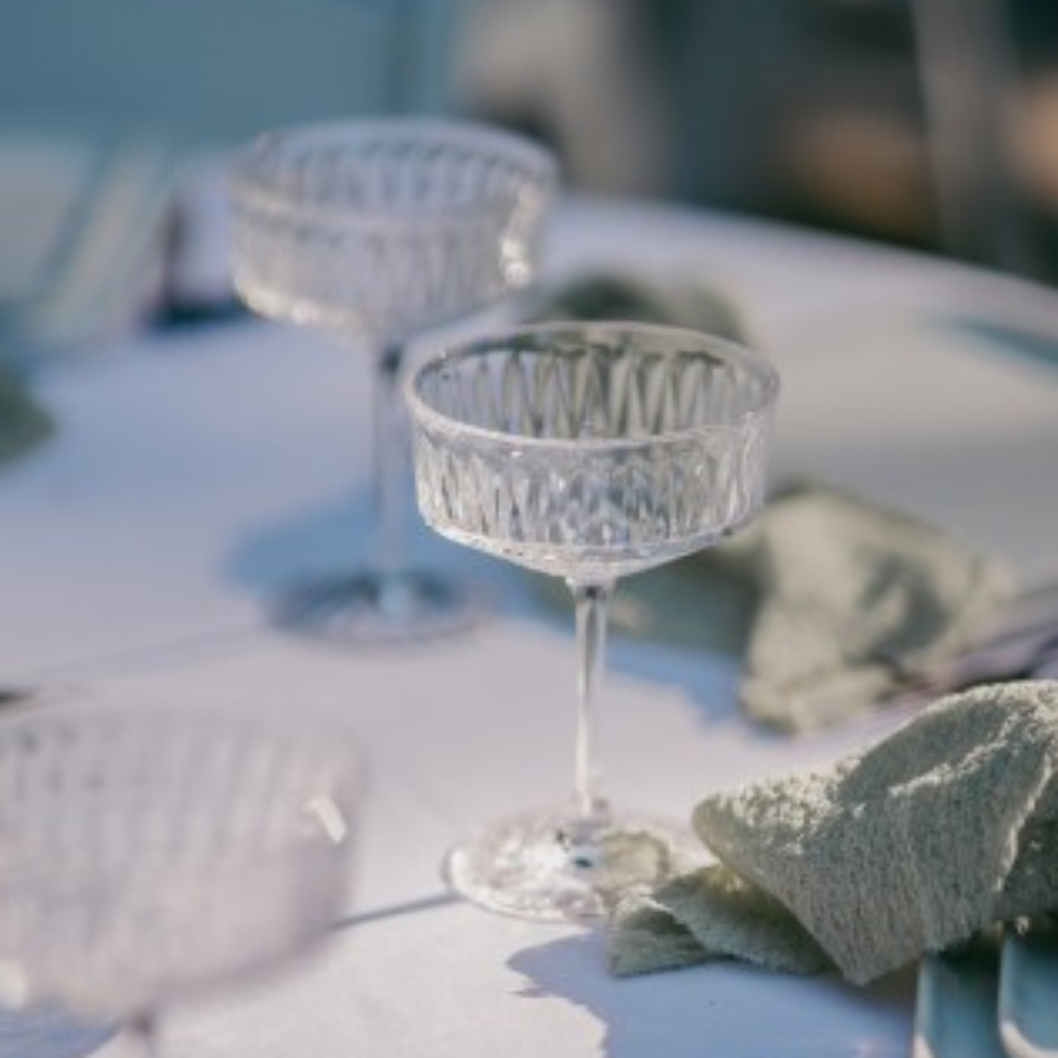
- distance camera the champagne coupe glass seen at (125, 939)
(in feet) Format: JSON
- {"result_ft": 3.3}
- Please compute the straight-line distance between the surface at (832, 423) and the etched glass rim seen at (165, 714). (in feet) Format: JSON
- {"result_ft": 2.0}
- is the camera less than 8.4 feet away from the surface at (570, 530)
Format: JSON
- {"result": true}
